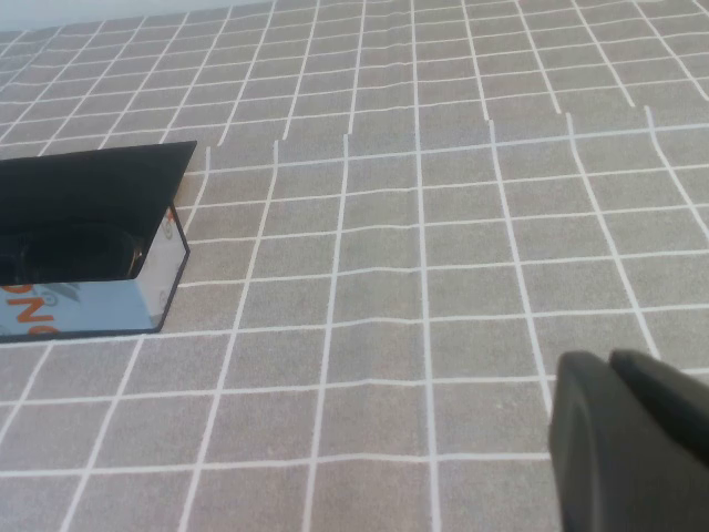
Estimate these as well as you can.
range to the case located at (94,245) (millimetres): 324
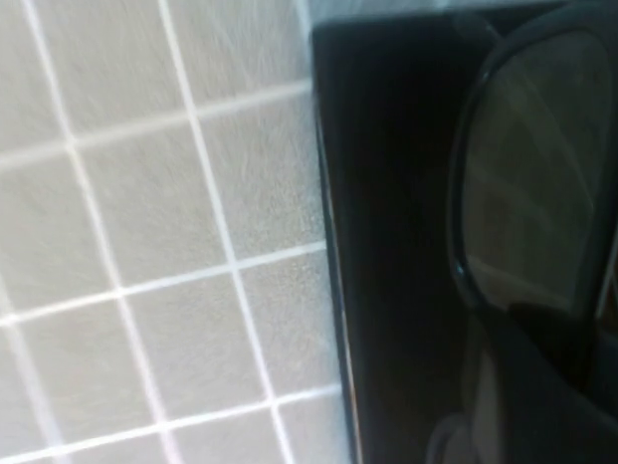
range to pixel (377,341) (millimetres): 188
